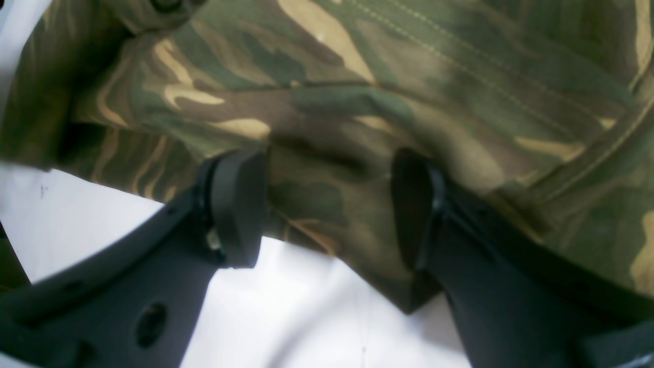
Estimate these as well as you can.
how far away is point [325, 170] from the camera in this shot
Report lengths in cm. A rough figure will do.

About 11 cm.

